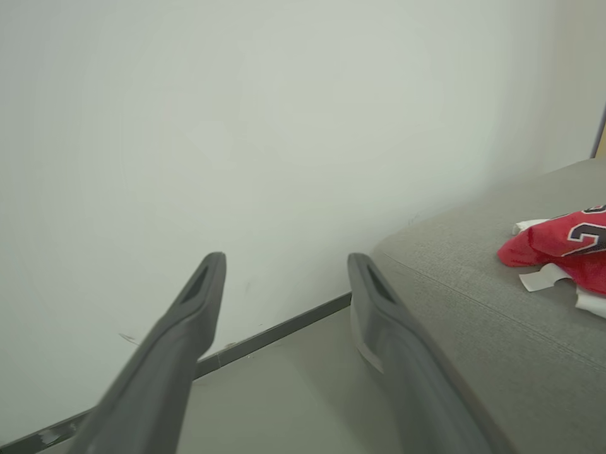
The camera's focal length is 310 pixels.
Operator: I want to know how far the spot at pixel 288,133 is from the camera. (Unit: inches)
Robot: Depth: 25.3 inches.
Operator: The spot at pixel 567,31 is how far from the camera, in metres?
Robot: Around 1.074 metres.
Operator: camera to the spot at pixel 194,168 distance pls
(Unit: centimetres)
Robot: The depth is 56.8 centimetres.
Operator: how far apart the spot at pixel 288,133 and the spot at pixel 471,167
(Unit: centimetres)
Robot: Best guess: 70.4 centimetres.
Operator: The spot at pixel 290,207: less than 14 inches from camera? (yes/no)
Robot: no
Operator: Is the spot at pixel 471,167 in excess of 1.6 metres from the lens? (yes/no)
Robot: no
